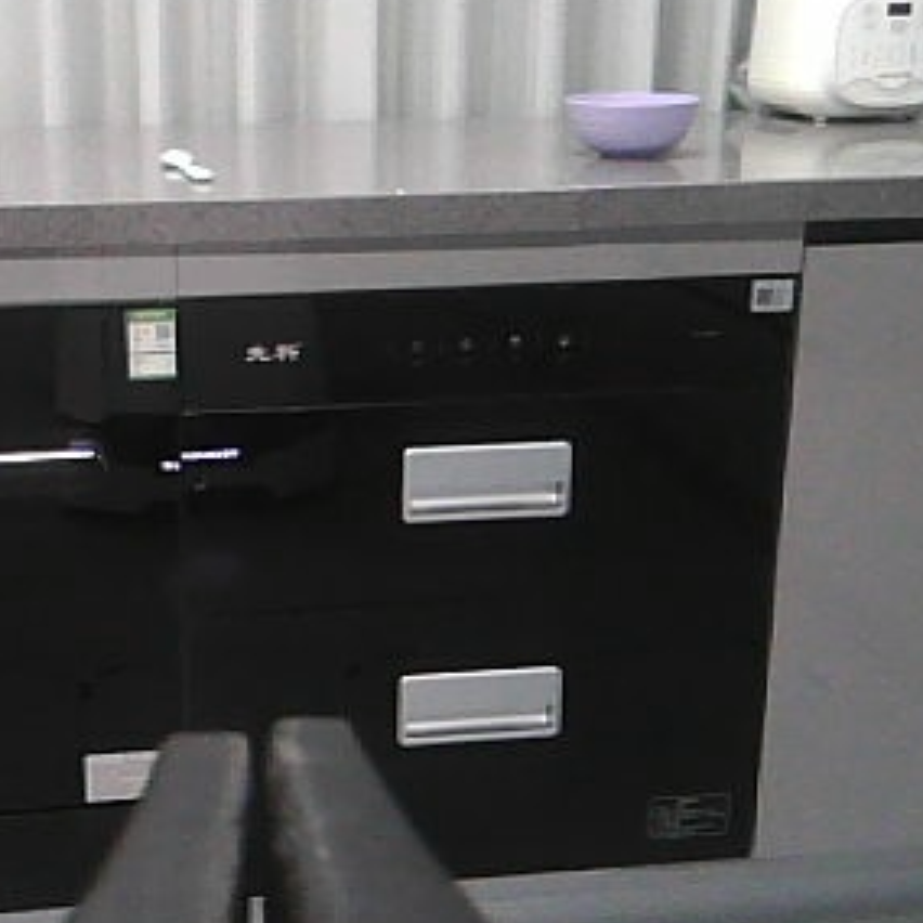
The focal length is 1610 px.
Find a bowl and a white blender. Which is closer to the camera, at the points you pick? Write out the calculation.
Bowl: at (619, 121), depth: about 155.7 cm
White blender: at (849, 11), depth: about 181.4 cm
Compare the depths: 155.7 < 181.4
Closer: bowl
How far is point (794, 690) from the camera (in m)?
1.607
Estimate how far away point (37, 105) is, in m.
2.027
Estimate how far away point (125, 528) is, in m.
1.471
